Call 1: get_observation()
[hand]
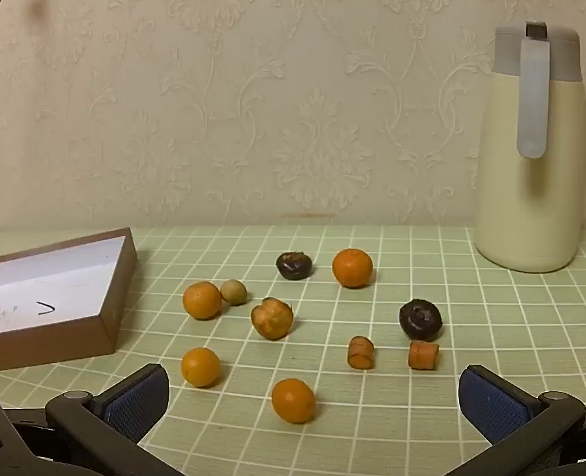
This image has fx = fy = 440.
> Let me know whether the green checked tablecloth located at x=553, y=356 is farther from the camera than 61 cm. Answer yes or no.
No.
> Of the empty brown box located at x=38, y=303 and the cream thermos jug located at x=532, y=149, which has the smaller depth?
The cream thermos jug.
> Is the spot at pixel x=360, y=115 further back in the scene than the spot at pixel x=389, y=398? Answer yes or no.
Yes.
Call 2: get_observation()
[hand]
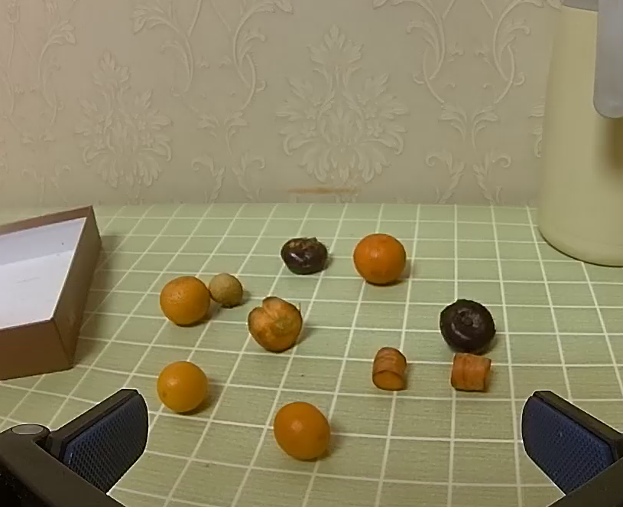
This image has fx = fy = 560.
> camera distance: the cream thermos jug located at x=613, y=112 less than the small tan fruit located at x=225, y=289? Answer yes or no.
Yes.
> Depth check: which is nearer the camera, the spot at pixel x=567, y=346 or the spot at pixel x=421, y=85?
The spot at pixel x=567, y=346.
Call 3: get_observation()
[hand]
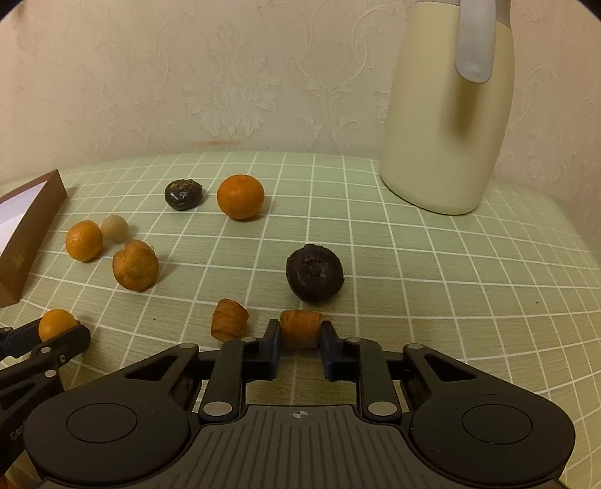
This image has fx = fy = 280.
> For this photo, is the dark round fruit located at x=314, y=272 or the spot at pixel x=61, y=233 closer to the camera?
The dark round fruit located at x=314, y=272.
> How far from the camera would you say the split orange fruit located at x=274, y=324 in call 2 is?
40.1 cm.
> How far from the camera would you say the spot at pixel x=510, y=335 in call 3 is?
17.0 cm.
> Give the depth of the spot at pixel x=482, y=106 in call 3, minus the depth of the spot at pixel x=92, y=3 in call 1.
-38.3 cm.
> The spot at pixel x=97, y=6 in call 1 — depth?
56.5 cm.
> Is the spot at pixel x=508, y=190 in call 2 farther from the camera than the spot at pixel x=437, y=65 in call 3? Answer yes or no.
Yes.
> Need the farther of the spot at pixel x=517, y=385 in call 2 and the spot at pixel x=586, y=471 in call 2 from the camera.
The spot at pixel x=517, y=385 in call 2.
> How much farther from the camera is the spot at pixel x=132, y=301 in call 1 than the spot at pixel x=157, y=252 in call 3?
27.0 cm.
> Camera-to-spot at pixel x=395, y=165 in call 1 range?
58.6 cm.
